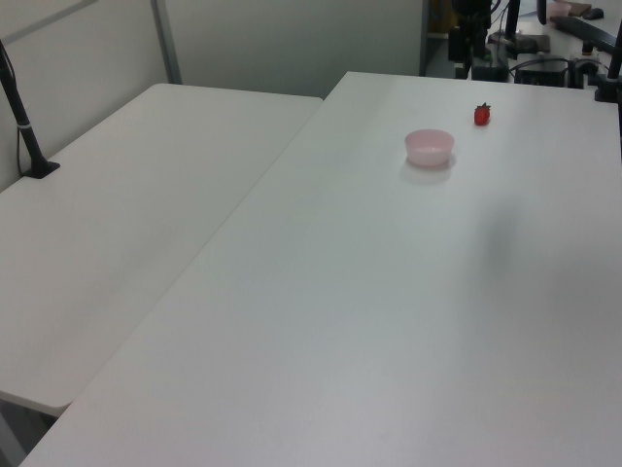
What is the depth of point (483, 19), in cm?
105.1
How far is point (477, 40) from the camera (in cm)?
111.6
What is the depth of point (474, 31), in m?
1.03
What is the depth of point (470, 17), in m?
1.02
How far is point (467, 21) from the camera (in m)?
1.02
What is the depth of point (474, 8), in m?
1.00
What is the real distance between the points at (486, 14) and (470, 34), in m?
0.09
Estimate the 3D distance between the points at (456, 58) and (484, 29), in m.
0.10
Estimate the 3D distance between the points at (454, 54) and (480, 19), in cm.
8.3
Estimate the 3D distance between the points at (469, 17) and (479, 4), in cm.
2.8
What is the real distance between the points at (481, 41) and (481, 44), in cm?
0.6
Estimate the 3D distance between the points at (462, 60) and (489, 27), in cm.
13.8
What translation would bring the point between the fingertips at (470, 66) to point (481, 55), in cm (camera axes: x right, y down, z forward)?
2.6, -2.7, 2.2
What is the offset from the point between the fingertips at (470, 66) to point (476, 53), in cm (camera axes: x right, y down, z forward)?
1.8, -3.1, 2.5
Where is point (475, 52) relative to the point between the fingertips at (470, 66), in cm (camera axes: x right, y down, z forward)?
1.6, -3.4, 2.3
